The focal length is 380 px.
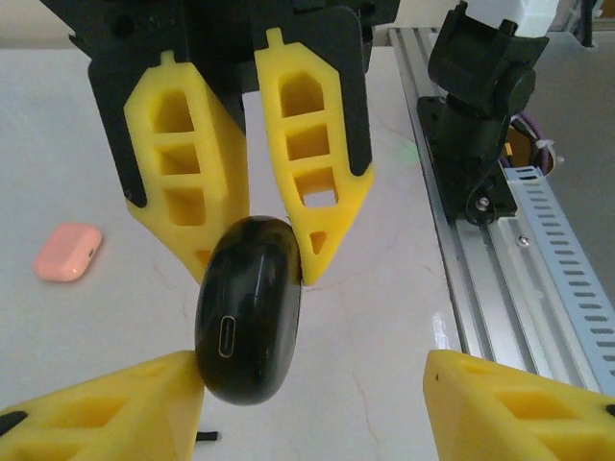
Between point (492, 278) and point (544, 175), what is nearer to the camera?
point (492, 278)

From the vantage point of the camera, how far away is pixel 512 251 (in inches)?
13.76

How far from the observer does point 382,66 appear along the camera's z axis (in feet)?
1.808

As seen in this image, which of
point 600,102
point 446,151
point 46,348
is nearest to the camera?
point 46,348

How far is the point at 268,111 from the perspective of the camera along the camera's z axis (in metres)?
0.092

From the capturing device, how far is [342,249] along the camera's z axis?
355 millimetres

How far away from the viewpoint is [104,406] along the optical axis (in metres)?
0.067

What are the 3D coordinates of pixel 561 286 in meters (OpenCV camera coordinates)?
(0.221, 0.051, 0.326)

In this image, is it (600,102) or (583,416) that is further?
(600,102)

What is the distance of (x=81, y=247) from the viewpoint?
13.37 inches

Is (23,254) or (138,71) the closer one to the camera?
(138,71)

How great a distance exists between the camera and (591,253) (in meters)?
0.349

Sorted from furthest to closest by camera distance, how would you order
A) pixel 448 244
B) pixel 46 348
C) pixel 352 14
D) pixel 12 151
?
pixel 12 151 > pixel 448 244 > pixel 46 348 > pixel 352 14

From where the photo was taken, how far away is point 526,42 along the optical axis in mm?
298

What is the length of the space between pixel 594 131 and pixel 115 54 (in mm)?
545

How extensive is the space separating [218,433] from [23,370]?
0.541ft

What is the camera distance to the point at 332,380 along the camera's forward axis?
11.11 inches

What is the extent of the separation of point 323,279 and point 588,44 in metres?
0.577

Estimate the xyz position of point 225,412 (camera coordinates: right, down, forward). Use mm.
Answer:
(-60, 132, 270)

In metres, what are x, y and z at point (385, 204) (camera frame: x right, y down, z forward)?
(0.079, -0.025, 0.388)

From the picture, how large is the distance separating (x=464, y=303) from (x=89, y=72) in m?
0.310

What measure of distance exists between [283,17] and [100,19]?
4.6 centimetres

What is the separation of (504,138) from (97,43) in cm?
36.3
